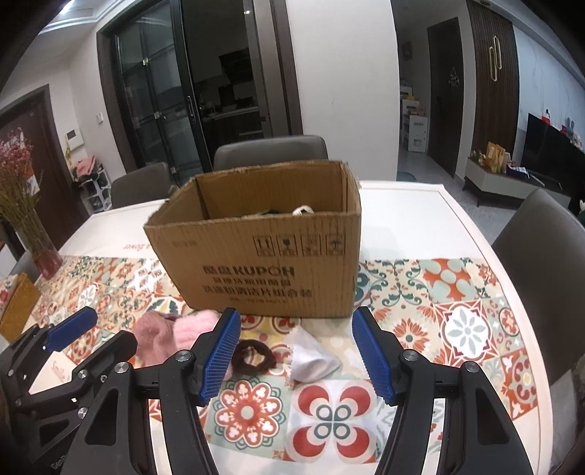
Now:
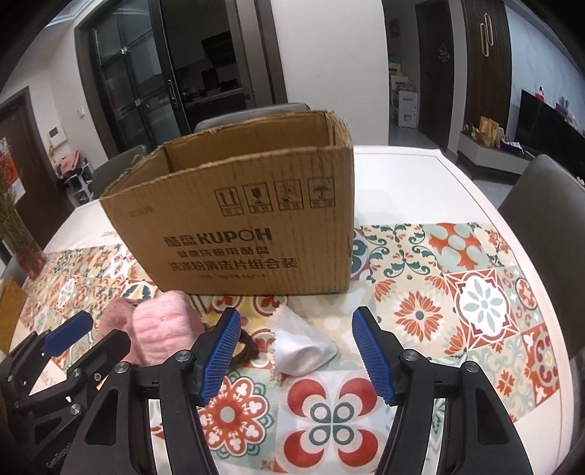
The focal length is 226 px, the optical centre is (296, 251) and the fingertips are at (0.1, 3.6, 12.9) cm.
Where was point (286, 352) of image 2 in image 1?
[299, 363]
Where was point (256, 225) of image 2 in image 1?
[283, 264]
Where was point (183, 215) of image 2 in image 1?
[224, 251]
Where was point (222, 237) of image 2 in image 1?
[254, 271]
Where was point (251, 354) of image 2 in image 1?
[270, 364]
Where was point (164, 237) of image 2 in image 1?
[203, 266]
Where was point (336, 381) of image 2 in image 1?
[338, 388]
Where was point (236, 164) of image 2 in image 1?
[272, 220]
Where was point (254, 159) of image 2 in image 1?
[287, 218]
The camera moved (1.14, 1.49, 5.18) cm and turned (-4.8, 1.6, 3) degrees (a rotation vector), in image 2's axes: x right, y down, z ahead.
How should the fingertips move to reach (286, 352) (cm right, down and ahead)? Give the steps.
Match in image 1: (299, 363)
Lens distortion: too large to triangulate
Depth by eye ≈ 15.9 cm
Right of the camera ≈ -0.8 cm
Down from the camera ≈ 7.7 cm
Offset = (right, down, depth) - fingertips = (-0.8, 7.7, 15.9) - (0.1, 3.6, 12.9) = (-0.9, 4.1, 3.0) cm
Between the fingers? no
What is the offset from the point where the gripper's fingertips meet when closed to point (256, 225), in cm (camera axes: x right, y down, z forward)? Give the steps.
Match in image 1: (283, 264)
Lens distortion: small
Without the rotation = (283, 264) rotated by (4.8, -1.6, -3) degrees = (277, 246)
Parallax in x = 277 - 256 = 21 px
Pixels from centre = 277 - 296 = -19 px
Depth = (focal length × move right - pixels from centre × move ahead) / parallax = (226 × 1.14 - (-19) × 5.18) / 21 = (257.64 - (-98.42)) / 21 = 356.06 / 21 = 17.0 cm
Right of the camera = (x - centre x) × depth / focal length = (256 - 296) × 17.0 / 226 = -3.0 cm
Down from the camera = (y - centre y) × depth / focal length = (225 - 251) × 17.0 / 226 = -2.0 cm
Offset = (right, down, depth) - fingertips = (-3.0, -2.0, 17.0) - (0.1, 3.6, 12.9) = (-3.1, -5.6, 4.1) cm
Between the fingers? no
